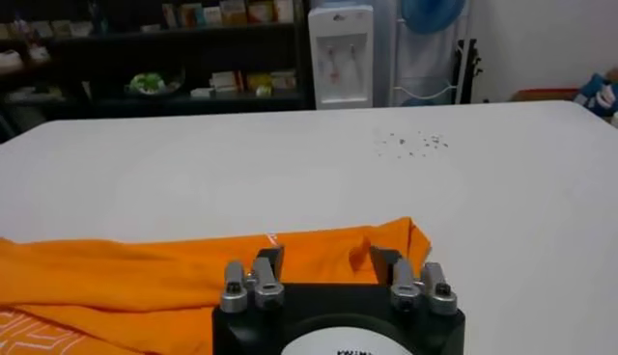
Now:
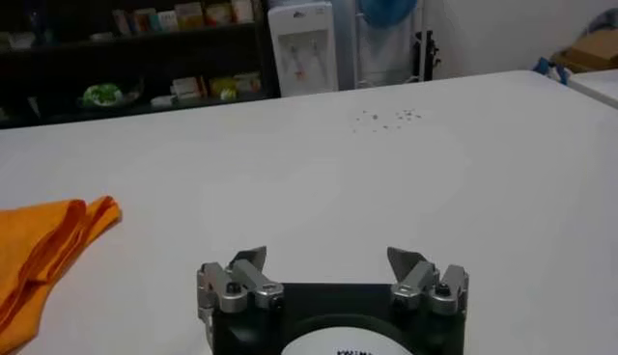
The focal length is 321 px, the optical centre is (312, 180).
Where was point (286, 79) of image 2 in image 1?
[321, 82]
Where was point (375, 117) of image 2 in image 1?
[401, 141]
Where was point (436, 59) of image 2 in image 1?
[478, 69]
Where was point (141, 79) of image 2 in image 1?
[183, 70]
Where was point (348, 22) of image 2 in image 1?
[388, 26]
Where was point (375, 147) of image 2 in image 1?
[396, 173]
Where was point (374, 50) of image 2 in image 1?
[413, 55]
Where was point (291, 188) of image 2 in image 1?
[310, 209]
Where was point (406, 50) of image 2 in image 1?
[446, 57]
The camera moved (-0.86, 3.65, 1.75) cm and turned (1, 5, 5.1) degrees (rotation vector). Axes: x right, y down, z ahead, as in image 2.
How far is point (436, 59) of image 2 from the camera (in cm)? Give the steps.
In image 1: (478, 69)
Lens distortion: small
Without the rotation = (478, 69) rotated by (-1, -5, -5.1) degrees = (433, 67)
Disparity in y = 67 - 59 = 8 px, too small to triangulate
Depth by eye ≈ 183.4 cm
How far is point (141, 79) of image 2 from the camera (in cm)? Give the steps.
In image 1: (183, 70)
Lens distortion: small
Without the rotation = (183, 70) rotated by (-1, -5, -5.1) degrees = (141, 85)
Disparity in y = 85 - 79 = 6 px, too small to triangulate
Depth by eye ≈ 194.6 cm
